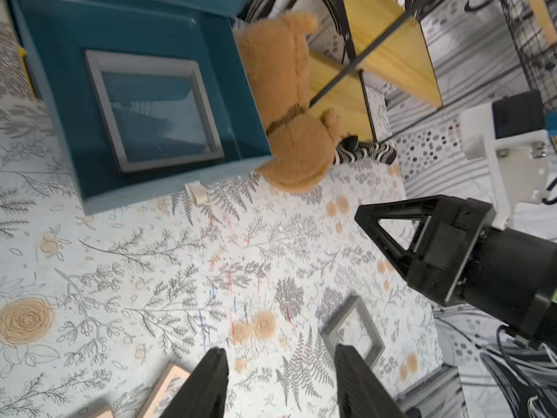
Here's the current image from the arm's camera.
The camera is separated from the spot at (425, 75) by 0.526 m.
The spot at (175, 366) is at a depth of 0.284 m.
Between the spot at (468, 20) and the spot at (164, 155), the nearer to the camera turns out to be the spot at (164, 155).
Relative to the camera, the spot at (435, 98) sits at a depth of 0.532 m.
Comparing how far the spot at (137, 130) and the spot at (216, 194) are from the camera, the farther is the spot at (216, 194).
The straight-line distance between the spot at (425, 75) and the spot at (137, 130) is 0.550 m.
